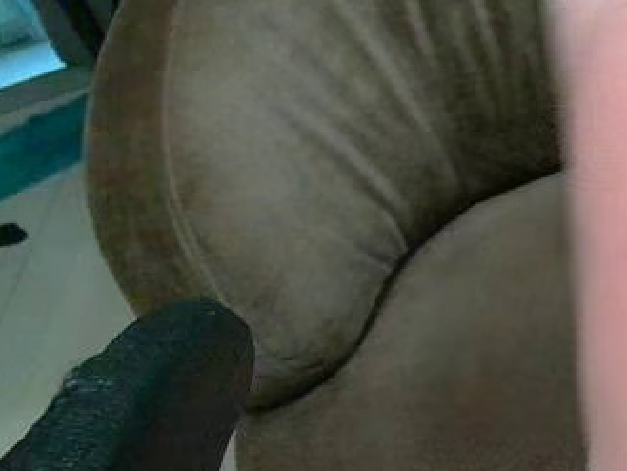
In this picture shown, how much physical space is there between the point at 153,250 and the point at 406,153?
25.3 centimetres

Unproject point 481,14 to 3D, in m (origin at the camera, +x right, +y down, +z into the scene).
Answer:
(0.149, -0.194, 0.683)

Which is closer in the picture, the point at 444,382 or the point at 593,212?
the point at 593,212

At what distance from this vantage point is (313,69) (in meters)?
0.659

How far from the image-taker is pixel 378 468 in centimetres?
57.1

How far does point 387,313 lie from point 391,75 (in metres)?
0.212

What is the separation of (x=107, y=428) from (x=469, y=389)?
0.539m

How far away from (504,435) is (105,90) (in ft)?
1.308

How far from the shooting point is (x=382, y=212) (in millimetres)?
710

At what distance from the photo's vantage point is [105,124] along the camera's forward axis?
61.7 cm

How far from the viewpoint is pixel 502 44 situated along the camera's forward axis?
69.1cm

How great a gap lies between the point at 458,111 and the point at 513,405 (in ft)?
0.953

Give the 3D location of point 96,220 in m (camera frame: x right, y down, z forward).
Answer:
(-0.158, -0.010, 0.607)

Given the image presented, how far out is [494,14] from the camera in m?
0.683

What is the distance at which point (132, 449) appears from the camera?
0.070m

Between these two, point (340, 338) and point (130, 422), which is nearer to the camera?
point (130, 422)

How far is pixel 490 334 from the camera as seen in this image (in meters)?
0.616

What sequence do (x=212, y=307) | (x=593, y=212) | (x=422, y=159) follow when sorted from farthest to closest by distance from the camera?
(x=422, y=159)
(x=593, y=212)
(x=212, y=307)

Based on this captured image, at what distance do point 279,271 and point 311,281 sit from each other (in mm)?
35

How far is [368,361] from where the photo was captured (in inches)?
26.15

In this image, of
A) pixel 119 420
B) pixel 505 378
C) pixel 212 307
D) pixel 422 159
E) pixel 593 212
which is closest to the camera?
pixel 119 420

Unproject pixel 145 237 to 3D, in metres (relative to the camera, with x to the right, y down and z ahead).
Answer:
(-0.118, 0.002, 0.587)
